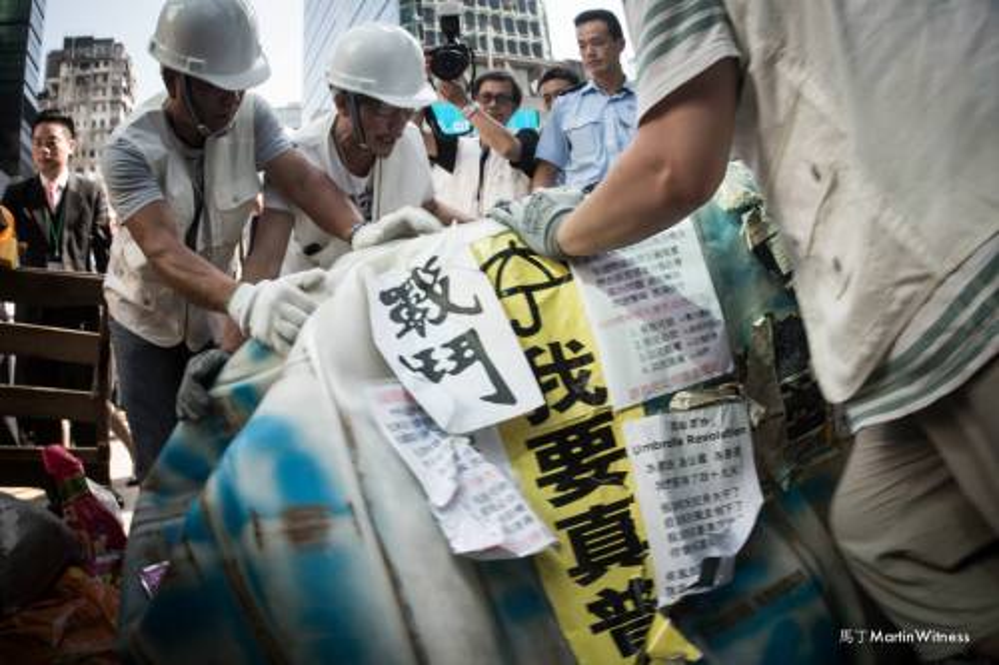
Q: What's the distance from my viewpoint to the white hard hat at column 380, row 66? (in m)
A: 2.31 metres
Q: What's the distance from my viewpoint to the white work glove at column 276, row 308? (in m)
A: 1.50 metres
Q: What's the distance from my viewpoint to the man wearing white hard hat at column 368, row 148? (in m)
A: 2.38 metres
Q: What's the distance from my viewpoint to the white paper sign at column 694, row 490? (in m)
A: 1.36 metres
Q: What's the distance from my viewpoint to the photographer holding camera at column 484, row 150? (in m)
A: 3.51 metres
